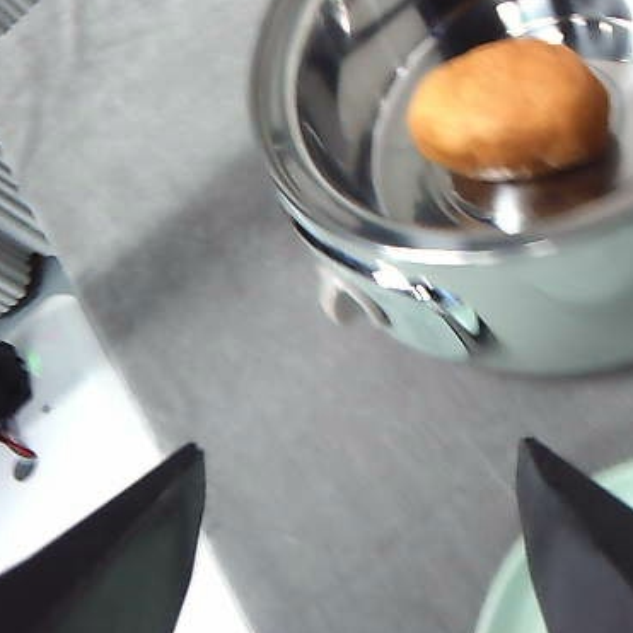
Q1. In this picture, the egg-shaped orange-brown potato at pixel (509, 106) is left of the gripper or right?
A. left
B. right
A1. B

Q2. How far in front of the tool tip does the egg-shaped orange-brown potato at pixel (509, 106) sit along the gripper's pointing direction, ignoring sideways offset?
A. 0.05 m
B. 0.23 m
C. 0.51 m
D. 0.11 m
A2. B

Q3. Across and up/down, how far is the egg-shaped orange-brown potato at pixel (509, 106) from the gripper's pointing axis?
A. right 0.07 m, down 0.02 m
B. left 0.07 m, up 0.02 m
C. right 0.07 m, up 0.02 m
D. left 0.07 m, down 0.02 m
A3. C

